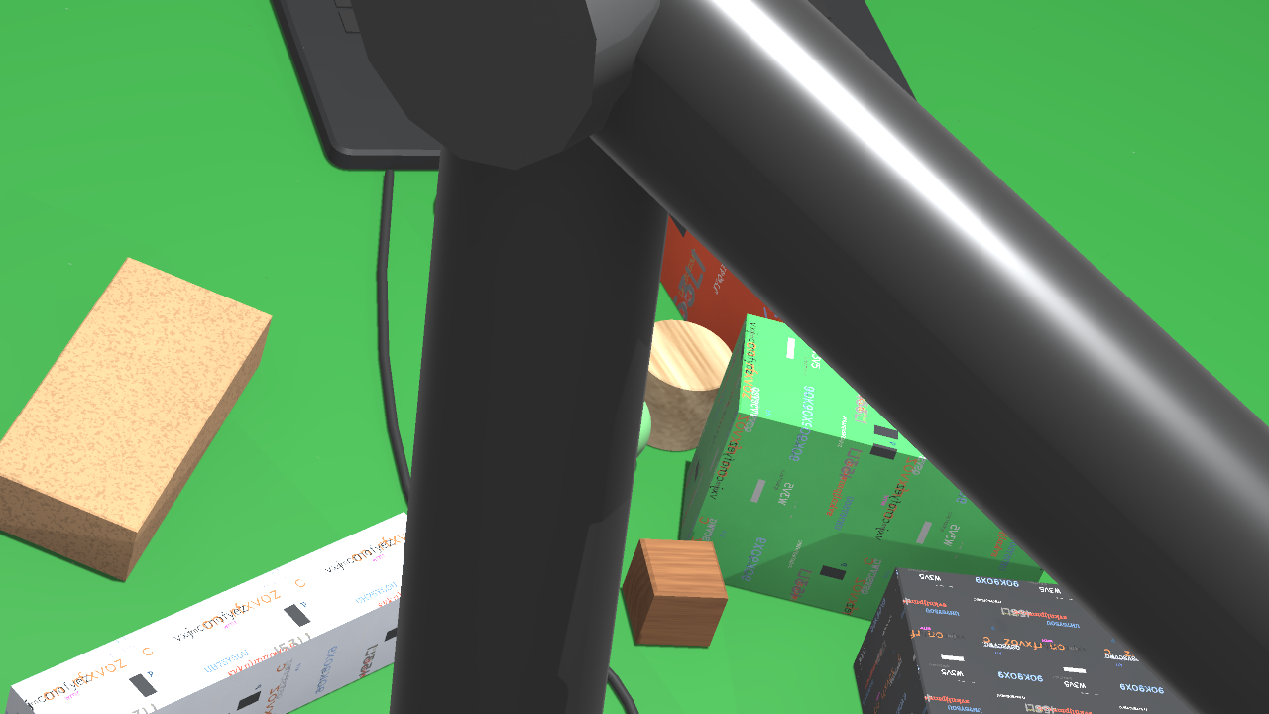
the block at (674, 592) depth: 1.5 metres
depth at the point at (1116, 654): 1.5 metres
depth of the cylinder at (682, 382): 1.6 metres
depth reading for the box at (126, 416): 1.5 metres
closest to lens, the point at (828, 300) or the point at (331, 670): the point at (828, 300)
